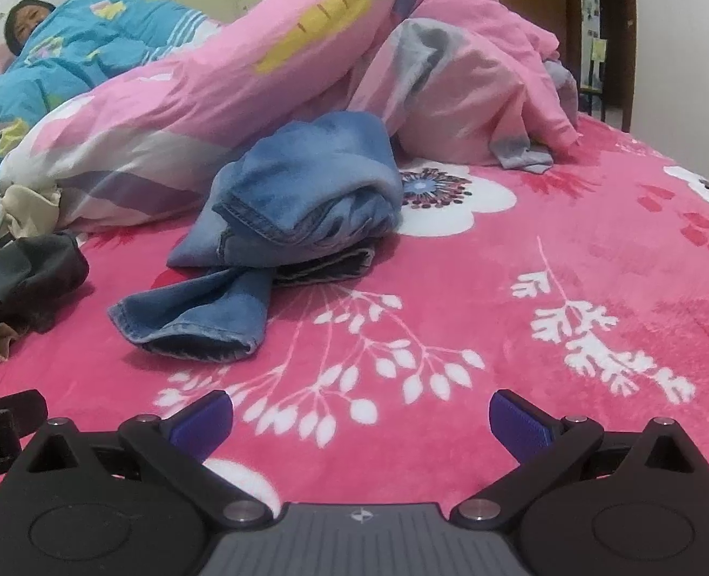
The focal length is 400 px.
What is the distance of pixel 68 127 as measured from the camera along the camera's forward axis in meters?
0.440

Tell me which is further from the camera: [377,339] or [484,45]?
[484,45]

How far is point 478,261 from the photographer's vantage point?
350mm

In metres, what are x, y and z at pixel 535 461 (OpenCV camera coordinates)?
(0.036, 0.034, 0.070)

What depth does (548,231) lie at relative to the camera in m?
0.394

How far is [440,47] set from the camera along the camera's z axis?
1.576 feet

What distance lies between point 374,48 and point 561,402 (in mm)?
587

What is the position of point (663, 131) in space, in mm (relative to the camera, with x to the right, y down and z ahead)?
(1361, -707, 1319)

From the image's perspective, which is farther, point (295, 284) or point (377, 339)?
point (295, 284)

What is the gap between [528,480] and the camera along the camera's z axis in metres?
0.064

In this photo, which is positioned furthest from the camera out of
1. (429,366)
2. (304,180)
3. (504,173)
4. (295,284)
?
(504,173)

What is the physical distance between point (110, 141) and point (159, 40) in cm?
47.9

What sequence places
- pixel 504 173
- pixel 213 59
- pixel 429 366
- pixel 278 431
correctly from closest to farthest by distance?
pixel 278 431 → pixel 429 366 → pixel 213 59 → pixel 504 173

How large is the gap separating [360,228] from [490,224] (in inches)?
6.55

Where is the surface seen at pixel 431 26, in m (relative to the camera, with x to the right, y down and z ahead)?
(0.105, -0.365, 0.475)

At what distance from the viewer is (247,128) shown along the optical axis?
0.466 metres

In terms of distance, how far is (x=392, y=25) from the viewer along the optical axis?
0.605 metres

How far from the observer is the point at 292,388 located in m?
0.243

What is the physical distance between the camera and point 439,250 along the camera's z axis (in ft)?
1.225

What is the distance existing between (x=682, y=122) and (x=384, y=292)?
173.4cm

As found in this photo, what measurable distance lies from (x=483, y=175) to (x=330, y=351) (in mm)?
373

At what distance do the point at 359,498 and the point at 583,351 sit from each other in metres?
0.173
